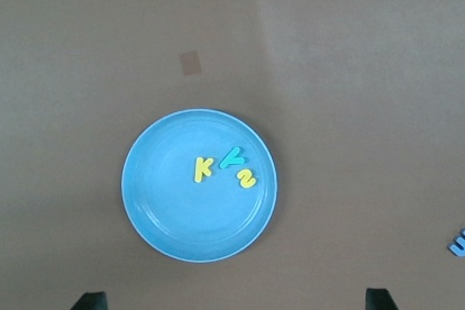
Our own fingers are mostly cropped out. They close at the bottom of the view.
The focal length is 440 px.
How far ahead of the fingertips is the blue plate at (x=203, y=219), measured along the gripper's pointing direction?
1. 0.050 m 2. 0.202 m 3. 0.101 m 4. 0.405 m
4
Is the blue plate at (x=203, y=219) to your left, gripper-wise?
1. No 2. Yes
2
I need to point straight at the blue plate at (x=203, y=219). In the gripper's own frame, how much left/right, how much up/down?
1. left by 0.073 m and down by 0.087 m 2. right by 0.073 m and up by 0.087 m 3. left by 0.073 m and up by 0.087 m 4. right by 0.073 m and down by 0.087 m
1
